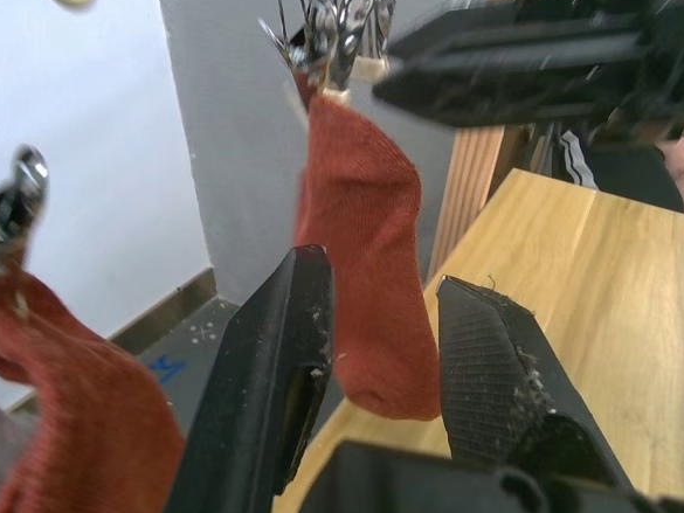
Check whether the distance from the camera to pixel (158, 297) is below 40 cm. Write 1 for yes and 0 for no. 0
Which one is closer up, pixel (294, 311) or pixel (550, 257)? pixel (294, 311)
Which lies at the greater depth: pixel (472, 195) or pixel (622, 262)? pixel (472, 195)
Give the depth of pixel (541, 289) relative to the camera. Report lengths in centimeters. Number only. 36.8
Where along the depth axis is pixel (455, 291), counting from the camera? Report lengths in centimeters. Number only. 9.5
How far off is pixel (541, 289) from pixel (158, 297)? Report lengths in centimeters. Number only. 86.3
